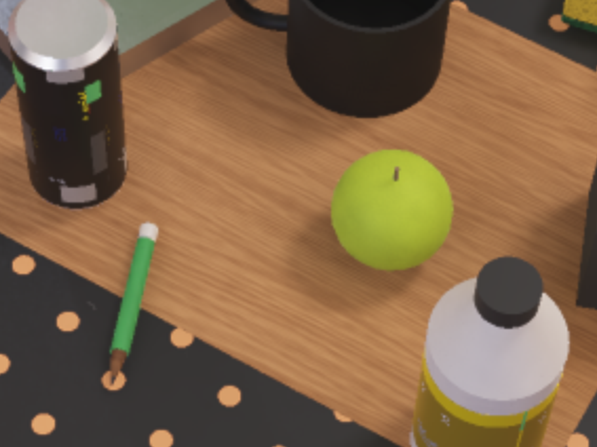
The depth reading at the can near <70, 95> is 1025mm.
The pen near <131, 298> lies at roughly 1079mm from the camera.
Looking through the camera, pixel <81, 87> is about 1021mm away.
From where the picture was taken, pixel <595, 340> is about 1084mm away.
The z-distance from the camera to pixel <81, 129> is 1051mm.
